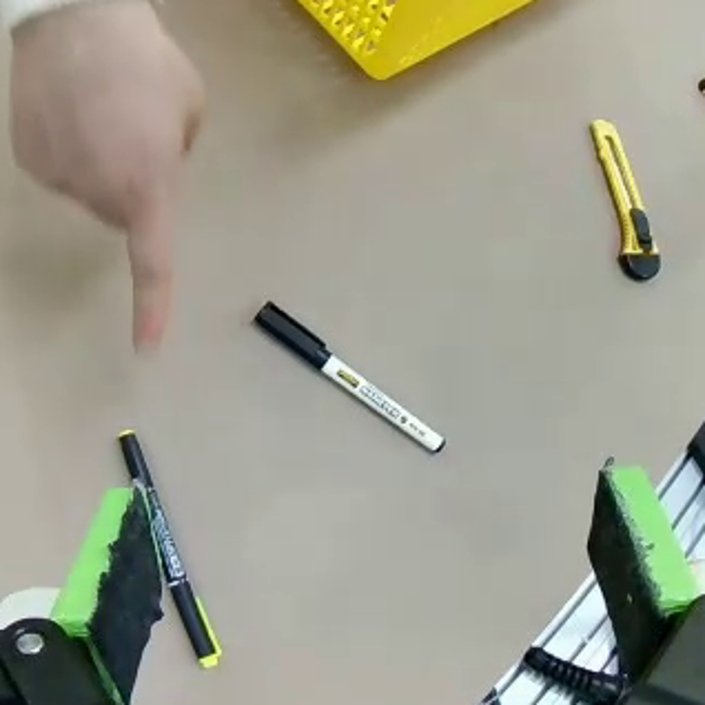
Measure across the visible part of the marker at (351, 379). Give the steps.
Real span ≈ 13.7 cm
Endpoints: (260, 310), (442, 447)
Span in the image = √((442 - 260)² + (447 - 310)²) = 228 px
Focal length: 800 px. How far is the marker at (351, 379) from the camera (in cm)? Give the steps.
Depth = focal length × real span / span in the image = 800 × 13.7 / 228 = 48.1 cm
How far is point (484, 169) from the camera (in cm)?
59.1
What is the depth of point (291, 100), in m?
0.560
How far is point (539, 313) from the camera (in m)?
0.549
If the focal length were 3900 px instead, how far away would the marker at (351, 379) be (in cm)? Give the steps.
Depth = focal length × real span / span in the image = 3900 × 13.7 / 228 = 234.3 cm
